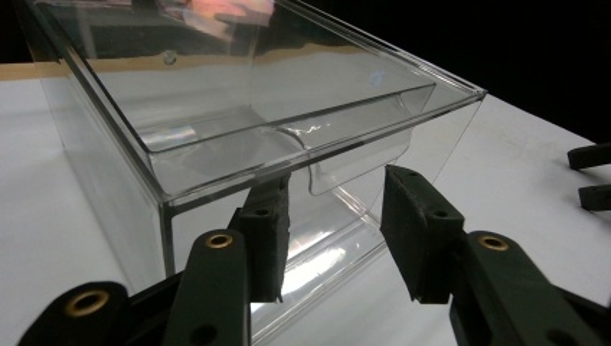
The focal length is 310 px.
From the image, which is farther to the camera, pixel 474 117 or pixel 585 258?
pixel 474 117

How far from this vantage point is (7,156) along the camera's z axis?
204 mm

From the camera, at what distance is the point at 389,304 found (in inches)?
7.03

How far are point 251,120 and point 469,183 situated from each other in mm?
214

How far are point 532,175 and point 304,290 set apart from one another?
301mm

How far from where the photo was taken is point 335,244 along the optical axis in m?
0.20

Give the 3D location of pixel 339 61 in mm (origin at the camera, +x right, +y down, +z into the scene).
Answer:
(22, -74, 206)

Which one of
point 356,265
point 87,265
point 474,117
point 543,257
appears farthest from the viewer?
point 474,117

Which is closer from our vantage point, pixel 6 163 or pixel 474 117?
pixel 6 163

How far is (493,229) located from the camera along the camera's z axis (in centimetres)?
25.1

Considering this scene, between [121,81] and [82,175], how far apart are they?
0.09 m

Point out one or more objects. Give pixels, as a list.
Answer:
- moulded lip [360, 163]

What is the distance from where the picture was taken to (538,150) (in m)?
0.39

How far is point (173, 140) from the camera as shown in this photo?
0.25 m

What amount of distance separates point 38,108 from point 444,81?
29.8 cm

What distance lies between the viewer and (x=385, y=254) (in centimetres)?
20.7

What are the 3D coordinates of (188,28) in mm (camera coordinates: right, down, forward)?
(-90, -111, 238)

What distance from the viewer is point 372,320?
0.17 m
